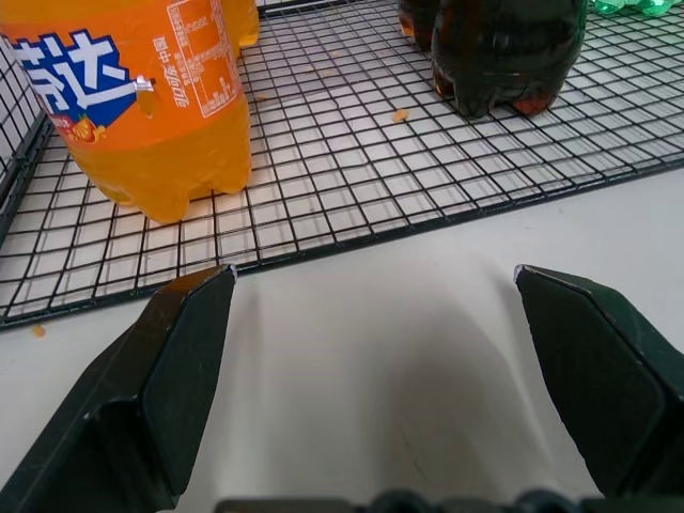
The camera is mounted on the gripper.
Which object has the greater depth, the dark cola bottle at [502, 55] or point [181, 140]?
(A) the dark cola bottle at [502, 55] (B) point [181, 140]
A

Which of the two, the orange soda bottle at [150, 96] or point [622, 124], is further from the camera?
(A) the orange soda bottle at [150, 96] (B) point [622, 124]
B

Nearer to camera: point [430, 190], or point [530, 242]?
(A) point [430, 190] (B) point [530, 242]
B

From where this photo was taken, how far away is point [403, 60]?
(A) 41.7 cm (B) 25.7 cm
B

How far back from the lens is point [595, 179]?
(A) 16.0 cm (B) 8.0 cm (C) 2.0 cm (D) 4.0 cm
A

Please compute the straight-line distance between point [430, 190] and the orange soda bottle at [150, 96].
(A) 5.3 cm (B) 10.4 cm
B

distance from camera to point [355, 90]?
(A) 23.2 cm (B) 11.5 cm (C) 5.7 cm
A

